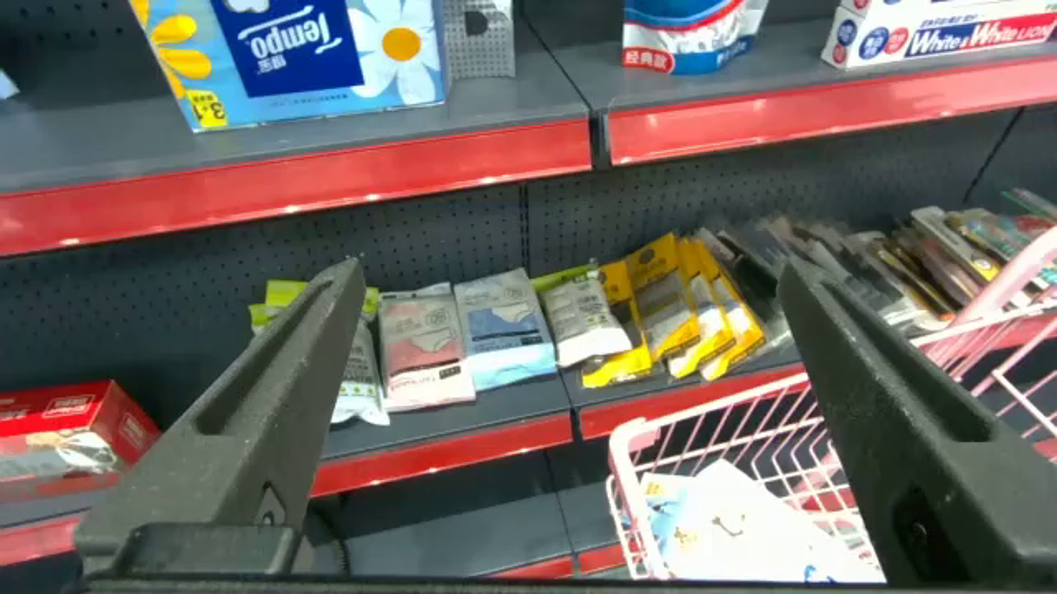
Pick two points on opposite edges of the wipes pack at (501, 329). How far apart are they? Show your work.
Actual size ≈ 11.6 cm
Edges: (464, 339), (544, 318)
Size in the image = sqrt((544 - 464)^2 + (339 - 318)^2) = 83 px
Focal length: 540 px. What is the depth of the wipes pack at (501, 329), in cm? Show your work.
Depth = focal length * actual size / size in the image = 540 * 11.6 / 83 = 75.5 cm
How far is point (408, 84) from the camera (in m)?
0.422
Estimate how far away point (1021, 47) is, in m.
0.494
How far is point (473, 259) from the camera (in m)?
0.866
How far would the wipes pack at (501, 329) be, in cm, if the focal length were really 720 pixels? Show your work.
Depth = focal length * actual size / size in the image = 720 * 11.6 / 83 = 100.6 cm
